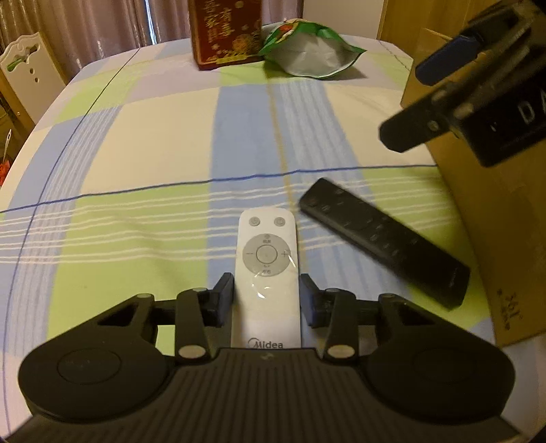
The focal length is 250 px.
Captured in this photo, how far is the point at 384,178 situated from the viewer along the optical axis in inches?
8.51

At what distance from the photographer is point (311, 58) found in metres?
0.297

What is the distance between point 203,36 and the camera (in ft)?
0.931

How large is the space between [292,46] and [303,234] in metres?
0.262

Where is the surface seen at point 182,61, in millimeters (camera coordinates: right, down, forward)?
(-146, -268, 358)

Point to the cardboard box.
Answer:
[494, 211]

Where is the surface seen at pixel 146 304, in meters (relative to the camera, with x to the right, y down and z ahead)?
(-0.045, 0.032, 0.083)

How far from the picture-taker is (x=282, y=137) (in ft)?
0.796

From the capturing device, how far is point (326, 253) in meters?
0.174

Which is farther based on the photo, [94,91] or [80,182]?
[94,91]

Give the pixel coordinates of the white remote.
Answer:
(267, 269)

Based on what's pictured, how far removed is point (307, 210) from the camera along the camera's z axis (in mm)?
184

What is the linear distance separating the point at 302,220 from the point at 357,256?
48 millimetres

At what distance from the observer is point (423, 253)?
156mm

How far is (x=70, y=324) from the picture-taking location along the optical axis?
135 mm

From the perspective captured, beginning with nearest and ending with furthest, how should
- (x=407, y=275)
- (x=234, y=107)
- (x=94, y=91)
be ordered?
(x=407, y=275)
(x=234, y=107)
(x=94, y=91)

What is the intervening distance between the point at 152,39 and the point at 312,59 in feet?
3.883

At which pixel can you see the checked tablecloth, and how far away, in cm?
(143, 143), 24.0 cm

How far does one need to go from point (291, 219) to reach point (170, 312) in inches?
4.26
